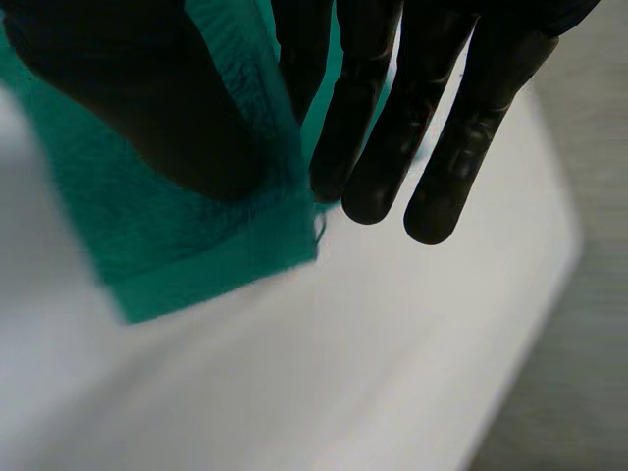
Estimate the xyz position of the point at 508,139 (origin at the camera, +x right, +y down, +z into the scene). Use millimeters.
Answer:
(268, -125, 519)

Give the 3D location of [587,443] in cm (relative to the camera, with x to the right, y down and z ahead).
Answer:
(56.4, 43.0, 78.1)

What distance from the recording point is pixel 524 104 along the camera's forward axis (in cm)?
56.4

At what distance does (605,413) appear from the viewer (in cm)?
72.9

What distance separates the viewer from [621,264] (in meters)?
0.609

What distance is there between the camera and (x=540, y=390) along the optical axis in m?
0.810

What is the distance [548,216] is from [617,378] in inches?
14.91

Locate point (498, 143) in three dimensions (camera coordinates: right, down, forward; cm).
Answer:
(24.3, -11.4, 49.6)

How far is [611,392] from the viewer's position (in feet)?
2.312

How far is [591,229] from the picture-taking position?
2.031ft

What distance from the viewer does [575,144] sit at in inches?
23.06

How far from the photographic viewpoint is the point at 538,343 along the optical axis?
30.28 inches

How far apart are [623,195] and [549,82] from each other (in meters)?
0.201

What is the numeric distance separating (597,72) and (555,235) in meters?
0.233

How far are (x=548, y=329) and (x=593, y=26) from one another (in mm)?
522

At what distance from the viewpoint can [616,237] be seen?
23.59 inches

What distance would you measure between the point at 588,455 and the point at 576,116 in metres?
0.693
